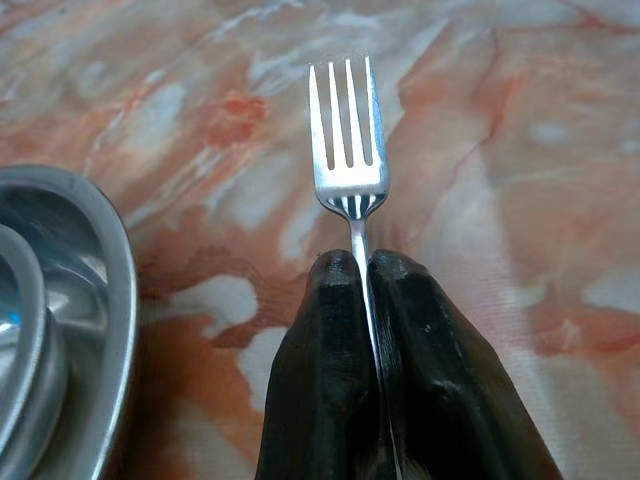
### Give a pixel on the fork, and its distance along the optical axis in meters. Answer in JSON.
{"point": [350, 180], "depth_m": 0.118}

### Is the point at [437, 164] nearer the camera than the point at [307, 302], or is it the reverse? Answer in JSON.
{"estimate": "point at [307, 302]"}

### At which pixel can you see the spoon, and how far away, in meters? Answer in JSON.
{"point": null, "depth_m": null}

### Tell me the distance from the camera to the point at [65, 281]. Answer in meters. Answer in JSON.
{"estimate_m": 0.146}

